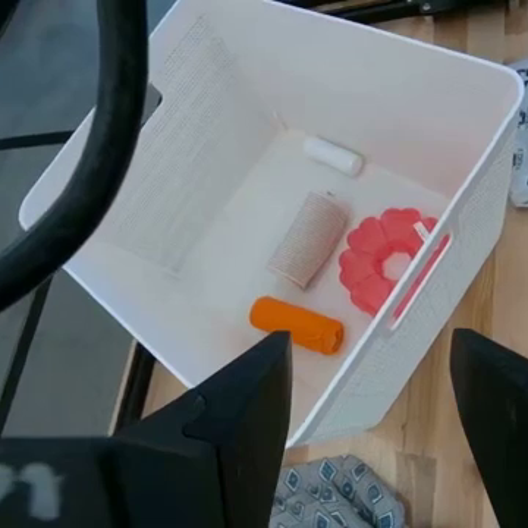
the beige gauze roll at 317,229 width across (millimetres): 55
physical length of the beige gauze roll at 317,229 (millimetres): 104
